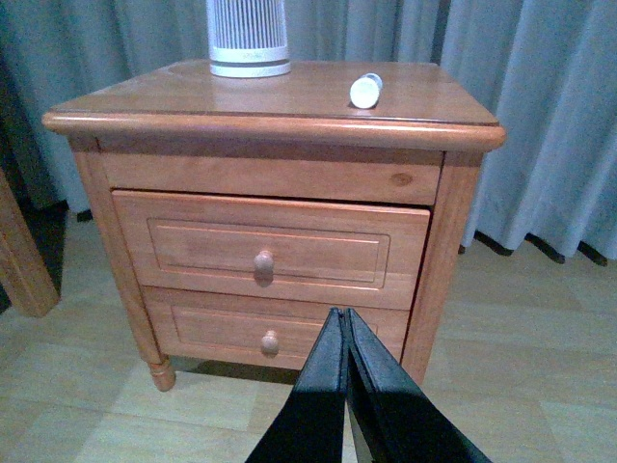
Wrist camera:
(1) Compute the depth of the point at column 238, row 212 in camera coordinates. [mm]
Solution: Roughly 455 millimetres.
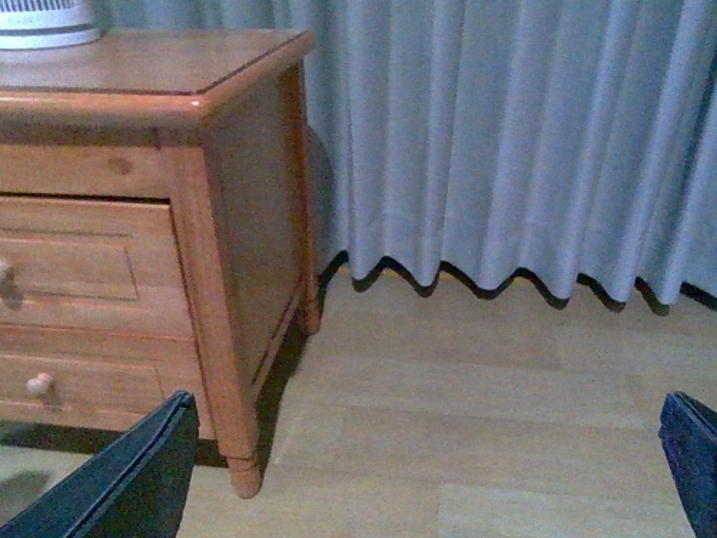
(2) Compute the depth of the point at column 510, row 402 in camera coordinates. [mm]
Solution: Roughly 860 millimetres.
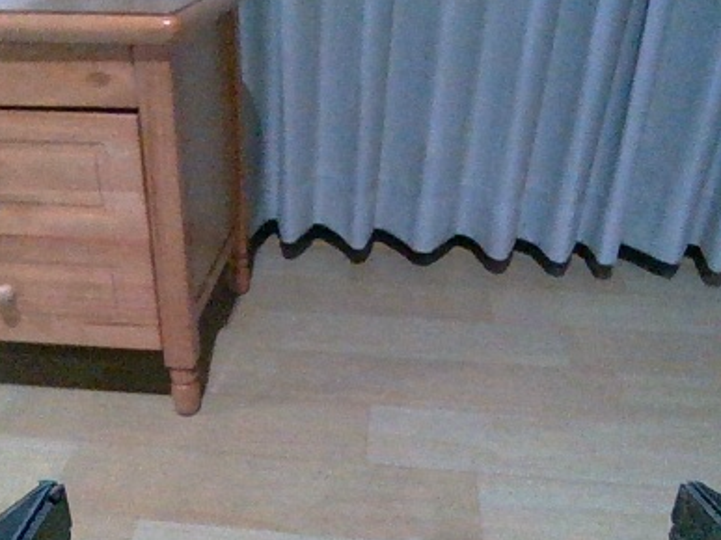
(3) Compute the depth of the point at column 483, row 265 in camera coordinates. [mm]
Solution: Roughly 1400 millimetres.
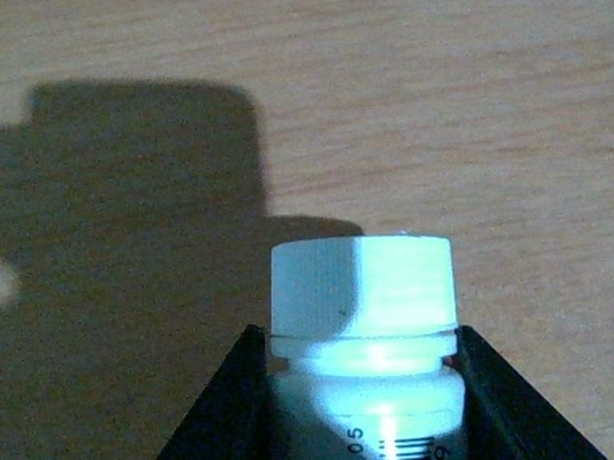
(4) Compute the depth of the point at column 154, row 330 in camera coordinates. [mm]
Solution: Roughly 123 millimetres.
